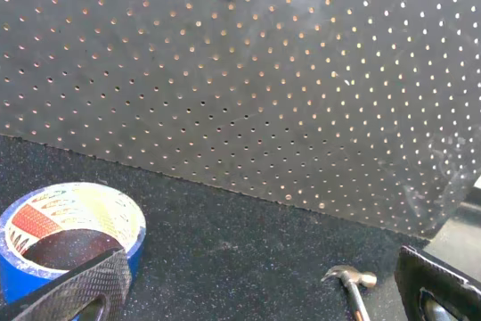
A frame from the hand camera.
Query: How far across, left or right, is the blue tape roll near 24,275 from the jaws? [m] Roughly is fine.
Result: left by 0.14 m
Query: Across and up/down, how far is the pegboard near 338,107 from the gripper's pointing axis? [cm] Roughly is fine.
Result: right by 8 cm; down by 3 cm
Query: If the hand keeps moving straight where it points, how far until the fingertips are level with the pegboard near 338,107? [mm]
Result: approx. 259 mm
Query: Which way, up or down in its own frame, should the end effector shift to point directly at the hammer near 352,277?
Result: down
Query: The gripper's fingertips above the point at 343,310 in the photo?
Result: yep
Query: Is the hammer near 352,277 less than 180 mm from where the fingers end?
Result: nope
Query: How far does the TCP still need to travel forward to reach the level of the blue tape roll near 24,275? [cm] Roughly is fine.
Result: approx. 4 cm
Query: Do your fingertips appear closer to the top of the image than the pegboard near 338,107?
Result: nope
